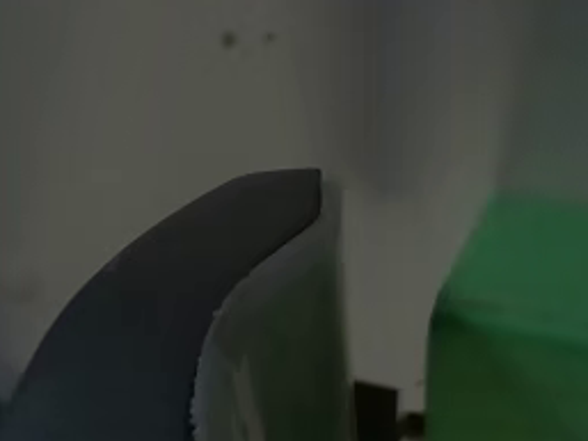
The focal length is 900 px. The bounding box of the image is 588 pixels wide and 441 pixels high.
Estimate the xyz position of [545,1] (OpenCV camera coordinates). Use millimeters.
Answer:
(39, -34, 137)

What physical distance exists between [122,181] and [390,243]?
59mm

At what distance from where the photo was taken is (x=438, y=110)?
0.501 feet

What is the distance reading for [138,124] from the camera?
180mm

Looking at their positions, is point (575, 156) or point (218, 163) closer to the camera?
point (575, 156)

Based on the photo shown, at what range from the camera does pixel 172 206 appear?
0.186 meters

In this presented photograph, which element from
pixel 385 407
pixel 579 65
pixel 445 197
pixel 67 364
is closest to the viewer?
pixel 67 364

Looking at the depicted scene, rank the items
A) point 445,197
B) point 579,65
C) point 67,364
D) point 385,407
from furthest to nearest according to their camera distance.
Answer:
point 385,407, point 445,197, point 579,65, point 67,364

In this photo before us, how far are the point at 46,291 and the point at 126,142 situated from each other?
0.051 metres

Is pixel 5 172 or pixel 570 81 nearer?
pixel 570 81

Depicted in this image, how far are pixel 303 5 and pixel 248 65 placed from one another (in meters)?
0.016

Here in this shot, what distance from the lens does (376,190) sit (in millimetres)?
165

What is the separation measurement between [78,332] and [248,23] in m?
0.086

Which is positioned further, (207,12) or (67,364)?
(207,12)

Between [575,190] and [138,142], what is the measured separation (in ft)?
0.283

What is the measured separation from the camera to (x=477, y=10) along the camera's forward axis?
142 mm

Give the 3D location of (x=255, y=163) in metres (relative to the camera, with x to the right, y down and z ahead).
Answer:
(-0.007, -0.011, 0.173)

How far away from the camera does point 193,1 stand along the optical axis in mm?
163

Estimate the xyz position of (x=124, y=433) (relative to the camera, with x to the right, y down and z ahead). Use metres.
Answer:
(-0.014, 0.018, 0.076)

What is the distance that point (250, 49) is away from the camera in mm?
162

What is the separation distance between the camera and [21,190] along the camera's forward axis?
0.664ft

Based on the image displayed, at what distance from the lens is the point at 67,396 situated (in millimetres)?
81
